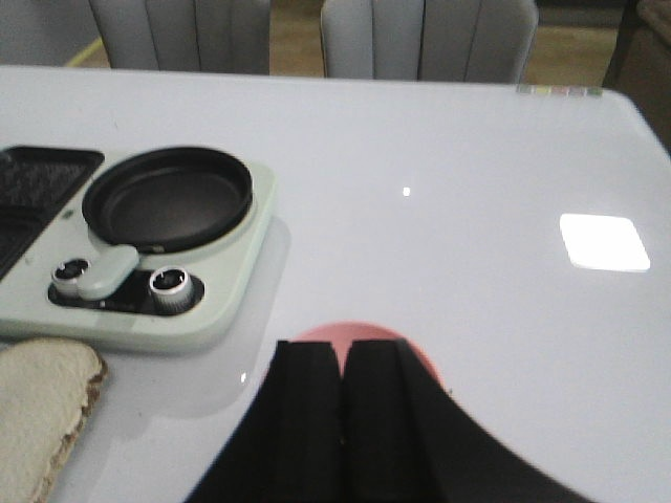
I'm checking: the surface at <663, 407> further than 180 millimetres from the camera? Yes
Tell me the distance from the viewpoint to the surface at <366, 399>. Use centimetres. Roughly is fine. Close to 9 centimetres.
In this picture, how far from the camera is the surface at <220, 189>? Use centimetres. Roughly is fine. The camera is 56 centimetres from the surface at <220, 189>.
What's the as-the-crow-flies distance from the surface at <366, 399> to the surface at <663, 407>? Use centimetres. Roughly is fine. About 44 centimetres, straight-line.
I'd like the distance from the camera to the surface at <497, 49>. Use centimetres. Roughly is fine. 119 centimetres.
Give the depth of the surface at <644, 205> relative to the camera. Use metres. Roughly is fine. 0.62 metres from the camera.
